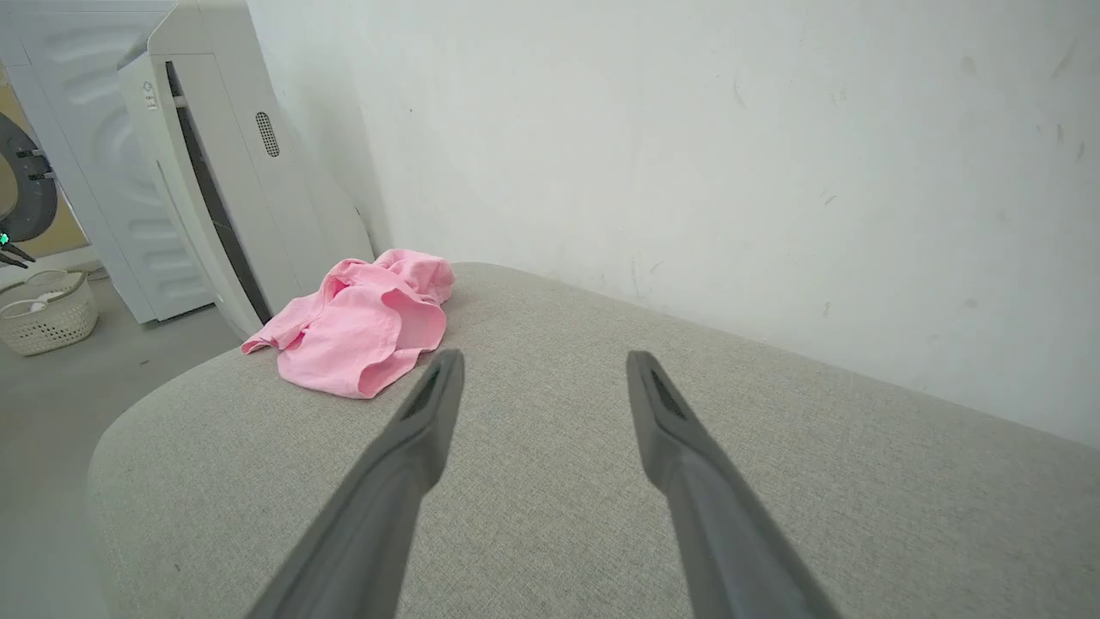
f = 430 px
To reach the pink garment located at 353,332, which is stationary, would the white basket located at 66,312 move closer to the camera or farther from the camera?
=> Closer
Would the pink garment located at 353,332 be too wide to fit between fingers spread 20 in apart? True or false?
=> False
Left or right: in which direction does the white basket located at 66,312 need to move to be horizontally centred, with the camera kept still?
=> Right
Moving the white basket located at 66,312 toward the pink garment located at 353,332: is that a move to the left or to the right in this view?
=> Right
